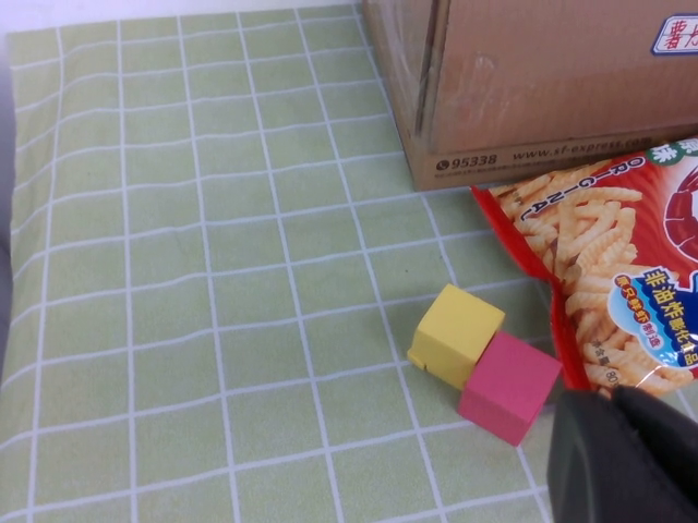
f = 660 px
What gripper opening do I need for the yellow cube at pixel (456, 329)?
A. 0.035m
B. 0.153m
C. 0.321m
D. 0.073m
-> A
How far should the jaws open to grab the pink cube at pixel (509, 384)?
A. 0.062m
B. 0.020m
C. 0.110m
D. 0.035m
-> D
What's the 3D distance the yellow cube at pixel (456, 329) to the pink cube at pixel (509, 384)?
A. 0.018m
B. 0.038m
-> B
